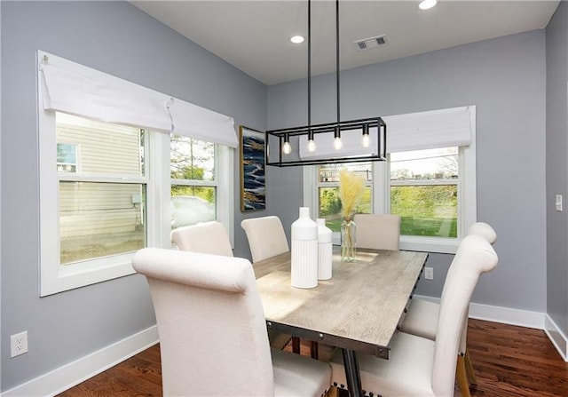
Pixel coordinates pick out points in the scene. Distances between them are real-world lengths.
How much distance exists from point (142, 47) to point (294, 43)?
1.38 meters

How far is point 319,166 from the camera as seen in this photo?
4.03 metres

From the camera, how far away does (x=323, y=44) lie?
122 inches

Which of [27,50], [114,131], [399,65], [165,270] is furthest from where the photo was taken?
[399,65]

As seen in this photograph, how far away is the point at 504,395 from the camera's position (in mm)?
1892

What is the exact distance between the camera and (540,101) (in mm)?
2852

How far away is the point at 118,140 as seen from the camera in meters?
2.50

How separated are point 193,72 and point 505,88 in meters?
2.95

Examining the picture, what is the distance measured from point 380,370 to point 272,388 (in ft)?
1.67

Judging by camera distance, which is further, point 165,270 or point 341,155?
point 341,155

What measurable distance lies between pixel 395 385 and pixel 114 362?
6.62ft

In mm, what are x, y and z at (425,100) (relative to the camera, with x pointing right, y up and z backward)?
(1485, 1024, -3320)

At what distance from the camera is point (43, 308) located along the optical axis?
1918 millimetres

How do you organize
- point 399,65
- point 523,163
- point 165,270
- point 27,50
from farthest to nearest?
point 399,65 → point 523,163 → point 27,50 → point 165,270

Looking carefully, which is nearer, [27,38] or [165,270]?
[165,270]

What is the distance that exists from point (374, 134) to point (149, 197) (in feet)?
7.58

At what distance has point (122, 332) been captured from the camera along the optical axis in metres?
2.39

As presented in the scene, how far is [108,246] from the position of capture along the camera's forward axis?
244 centimetres

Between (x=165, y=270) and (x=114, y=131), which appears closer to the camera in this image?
(x=165, y=270)

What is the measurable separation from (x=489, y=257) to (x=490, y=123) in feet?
8.17

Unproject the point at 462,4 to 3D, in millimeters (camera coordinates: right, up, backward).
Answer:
(1389, 1503, -2459)

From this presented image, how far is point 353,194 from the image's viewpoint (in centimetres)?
208

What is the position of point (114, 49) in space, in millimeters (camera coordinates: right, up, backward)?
(-1236, 1090, -2314)
